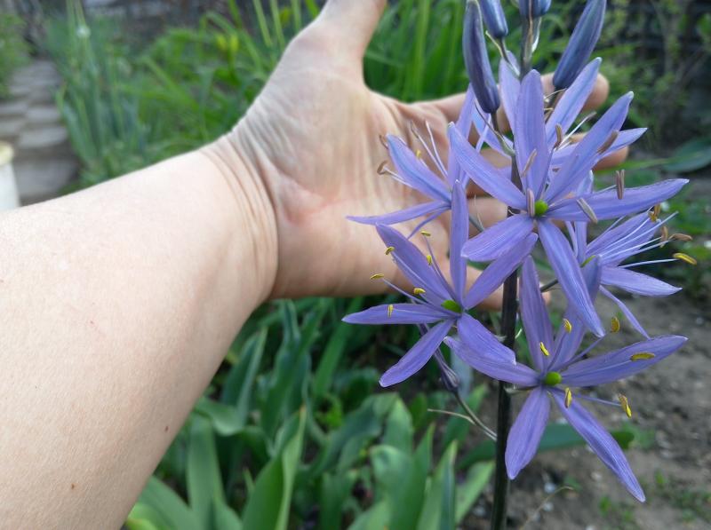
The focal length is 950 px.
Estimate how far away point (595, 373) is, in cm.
26.2
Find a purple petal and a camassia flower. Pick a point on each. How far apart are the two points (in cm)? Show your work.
Purple petal: pixel (618, 205), depth ~ 25.4 cm
Camassia flower: pixel (551, 190), depth ~ 25.8 cm
Gap in the image plane ~ 1.8 cm
Depth gap = 25.8 - 25.4 = 0.4 cm
Straight-line distance = sqrt(gap in the image plane**2 + depth gap**2) = sqrt(1.8**2 + 0.4**2) = 1.8 cm
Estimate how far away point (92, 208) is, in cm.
37.5
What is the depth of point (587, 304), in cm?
24.9
